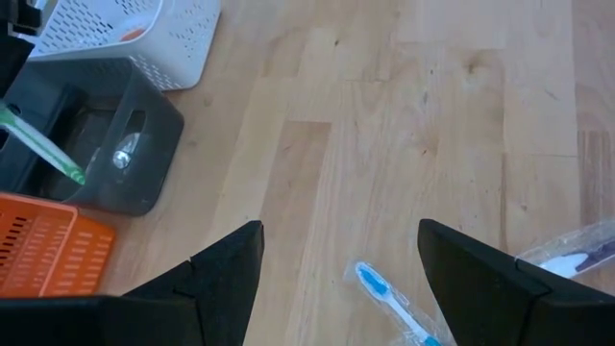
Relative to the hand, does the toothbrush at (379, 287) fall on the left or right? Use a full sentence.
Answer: To bring the tool in line with the toothbrush at (379, 287), nudge it right.
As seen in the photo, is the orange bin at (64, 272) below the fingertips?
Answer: Yep.
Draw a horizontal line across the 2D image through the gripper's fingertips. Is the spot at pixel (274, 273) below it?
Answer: Yep.
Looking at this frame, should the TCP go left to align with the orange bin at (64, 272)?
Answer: Yep.
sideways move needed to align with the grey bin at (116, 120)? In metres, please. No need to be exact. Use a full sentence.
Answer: Centering the tool tip on the grey bin at (116, 120) calls for a sideways translation of 0.17 m to the left.
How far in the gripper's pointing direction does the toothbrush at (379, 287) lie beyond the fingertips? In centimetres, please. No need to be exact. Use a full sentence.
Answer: The gripper's remaining advance to be level with the toothbrush at (379, 287) is 8 cm.
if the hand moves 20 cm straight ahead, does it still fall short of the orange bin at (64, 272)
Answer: Nope.
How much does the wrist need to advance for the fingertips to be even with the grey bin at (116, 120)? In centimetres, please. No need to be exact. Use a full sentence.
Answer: The gripper's remaining advance to be level with the grey bin at (116, 120) is 16 cm.
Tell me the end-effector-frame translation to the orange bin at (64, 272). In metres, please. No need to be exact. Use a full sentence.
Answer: In the end effector's own frame, reaching the orange bin at (64, 272) takes a move of 0.22 m to the left, 0.11 m down and 0.12 m forward.
